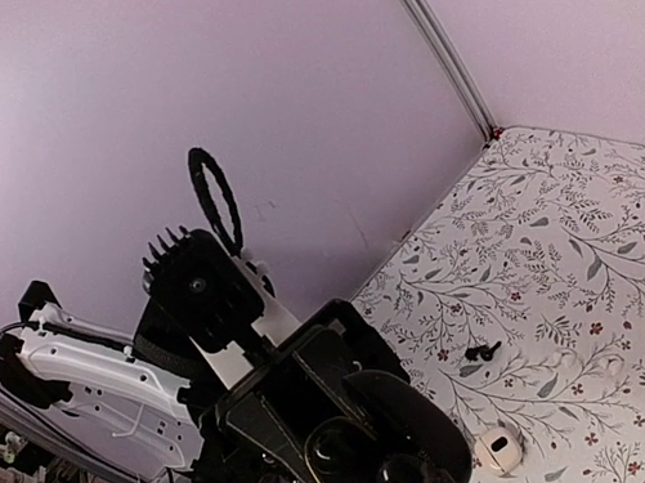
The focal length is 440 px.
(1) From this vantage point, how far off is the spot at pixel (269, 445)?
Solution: 15.9 centimeters
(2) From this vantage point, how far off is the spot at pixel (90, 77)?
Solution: 55.6 centimeters
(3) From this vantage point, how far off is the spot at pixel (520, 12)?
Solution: 57.3 centimeters
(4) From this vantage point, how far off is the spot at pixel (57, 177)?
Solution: 57.1 centimeters
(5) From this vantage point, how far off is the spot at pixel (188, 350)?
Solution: 26.2 centimeters
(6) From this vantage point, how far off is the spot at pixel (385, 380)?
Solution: 12.5 centimeters
